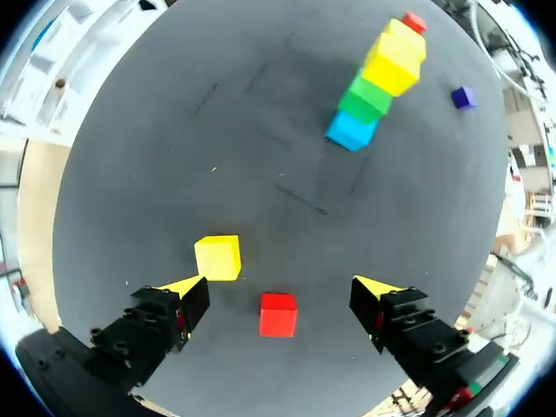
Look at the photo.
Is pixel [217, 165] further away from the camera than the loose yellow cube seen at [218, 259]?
Yes
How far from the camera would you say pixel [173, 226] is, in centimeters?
16.7
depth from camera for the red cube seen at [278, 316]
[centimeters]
14.6
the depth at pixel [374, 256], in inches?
7.0
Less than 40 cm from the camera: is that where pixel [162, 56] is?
Yes
